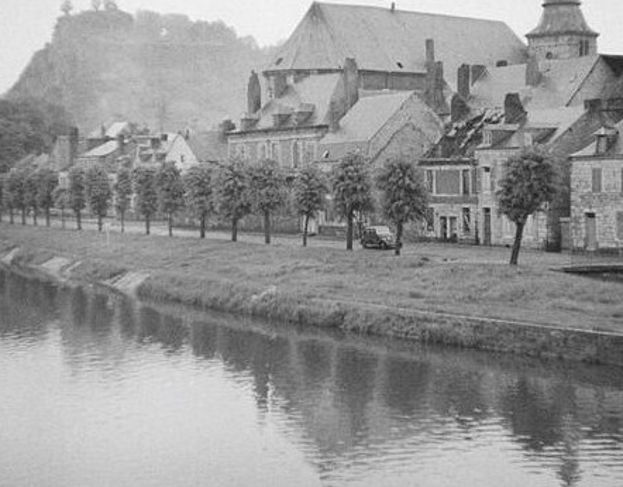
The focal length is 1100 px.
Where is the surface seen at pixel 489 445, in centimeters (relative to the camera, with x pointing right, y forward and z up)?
(367, 2278, -414)

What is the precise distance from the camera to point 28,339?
1465 inches

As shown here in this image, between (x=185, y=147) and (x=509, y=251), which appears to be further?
(x=185, y=147)

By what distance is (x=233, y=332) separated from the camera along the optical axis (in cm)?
3690

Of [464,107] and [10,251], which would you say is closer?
[464,107]

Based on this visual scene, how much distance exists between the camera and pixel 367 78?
7443 cm

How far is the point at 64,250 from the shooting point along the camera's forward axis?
201 feet

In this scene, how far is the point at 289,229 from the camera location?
197 ft

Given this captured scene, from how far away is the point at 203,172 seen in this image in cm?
5780

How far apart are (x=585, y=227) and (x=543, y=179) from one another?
512cm

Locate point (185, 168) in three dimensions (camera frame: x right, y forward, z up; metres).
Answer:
(-8.29, 72.44, 4.92)

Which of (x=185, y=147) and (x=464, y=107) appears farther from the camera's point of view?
(x=185, y=147)

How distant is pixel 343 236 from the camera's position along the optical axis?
2164 inches

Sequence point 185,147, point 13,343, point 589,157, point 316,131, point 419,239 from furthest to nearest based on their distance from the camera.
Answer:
point 185,147 → point 316,131 → point 419,239 → point 589,157 → point 13,343

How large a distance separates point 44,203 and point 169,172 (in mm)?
19751

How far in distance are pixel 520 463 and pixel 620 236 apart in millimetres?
22500

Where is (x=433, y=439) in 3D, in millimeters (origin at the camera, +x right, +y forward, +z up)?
(2561, 23246, -4104)

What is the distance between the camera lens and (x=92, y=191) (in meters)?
71.0

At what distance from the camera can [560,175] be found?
145 ft

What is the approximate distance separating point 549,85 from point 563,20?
85.2 feet

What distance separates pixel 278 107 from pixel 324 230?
13.7m

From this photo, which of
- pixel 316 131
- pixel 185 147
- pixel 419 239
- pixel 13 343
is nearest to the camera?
pixel 13 343

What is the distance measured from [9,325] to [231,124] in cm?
3606
